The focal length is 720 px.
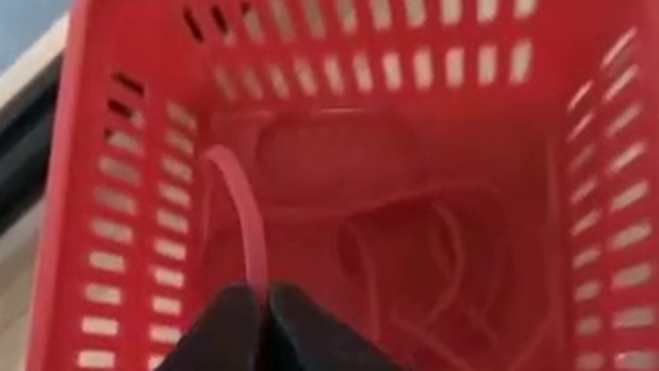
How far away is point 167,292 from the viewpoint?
17.4 cm

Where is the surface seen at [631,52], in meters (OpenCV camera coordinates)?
(0.049, -0.022, 0.131)

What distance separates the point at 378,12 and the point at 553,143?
52 millimetres

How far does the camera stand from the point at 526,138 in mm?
178

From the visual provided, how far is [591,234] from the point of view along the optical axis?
154mm

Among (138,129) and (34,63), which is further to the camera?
(34,63)

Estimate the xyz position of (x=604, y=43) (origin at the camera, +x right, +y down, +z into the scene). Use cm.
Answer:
(5.1, -2.7, 14.6)

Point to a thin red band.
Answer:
(254, 234)

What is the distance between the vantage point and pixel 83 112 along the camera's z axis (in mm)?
145

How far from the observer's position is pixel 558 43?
0.158 metres

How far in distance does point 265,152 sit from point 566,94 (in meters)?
0.072

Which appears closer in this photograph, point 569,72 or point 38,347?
point 38,347

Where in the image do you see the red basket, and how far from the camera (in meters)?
(373, 212), 0.181 meters

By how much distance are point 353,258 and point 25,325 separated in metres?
0.095

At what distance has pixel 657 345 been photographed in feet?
0.393

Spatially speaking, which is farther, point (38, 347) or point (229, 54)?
point (229, 54)

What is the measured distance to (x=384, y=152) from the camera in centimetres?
18.4

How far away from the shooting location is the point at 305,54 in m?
0.167

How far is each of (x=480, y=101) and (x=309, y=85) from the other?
40mm
